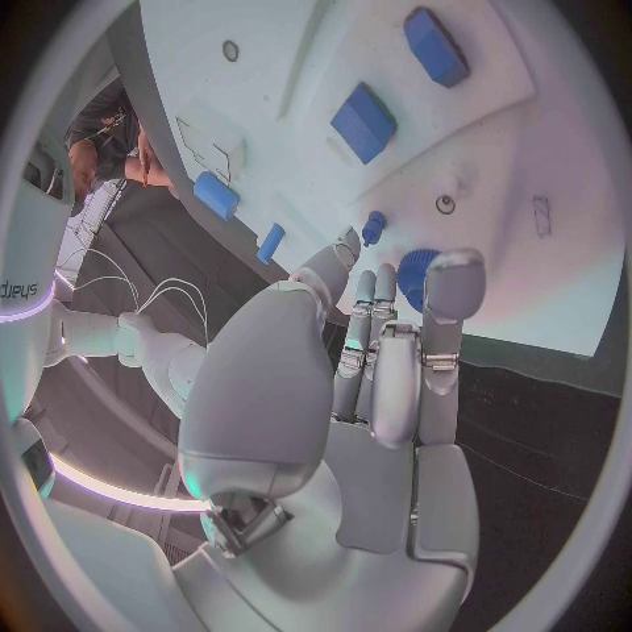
In this image, the depth of the spot at pixel 292,221 is roughly nineteen centimetres.
Measured from the camera, the spot at pixel 199,162 is sixteen centimetres away.
The photo places the spot at pixel 448,175 at a depth of six centimetres.
Depth-wise, of the spot at pixel 175,300 and the spot at pixel 373,167, the nearer is the spot at pixel 373,167.
A string stretched from the spot at pixel 319,161 to the spot at pixel 175,300 would measure one hundred twenty-seven centimetres.
